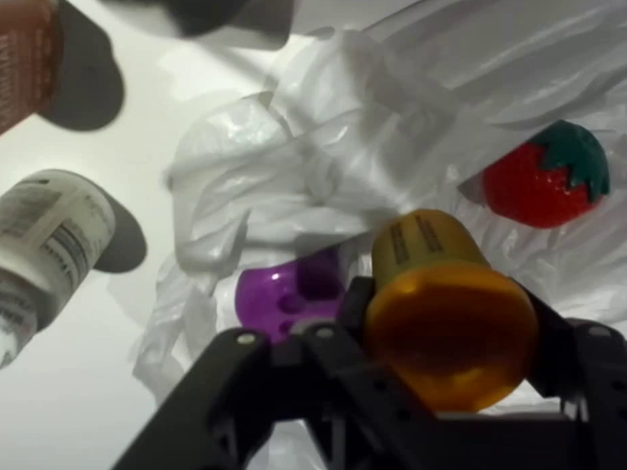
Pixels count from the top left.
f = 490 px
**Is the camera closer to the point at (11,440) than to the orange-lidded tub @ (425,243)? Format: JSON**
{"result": false}

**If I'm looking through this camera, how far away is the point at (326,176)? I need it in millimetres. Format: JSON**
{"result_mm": 166}

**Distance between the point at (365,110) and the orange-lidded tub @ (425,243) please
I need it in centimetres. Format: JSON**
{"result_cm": 4.8}

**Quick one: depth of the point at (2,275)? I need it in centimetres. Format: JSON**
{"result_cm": 17.8}

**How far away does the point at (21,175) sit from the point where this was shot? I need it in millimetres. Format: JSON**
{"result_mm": 235}

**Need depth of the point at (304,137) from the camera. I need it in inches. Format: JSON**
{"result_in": 6.8}

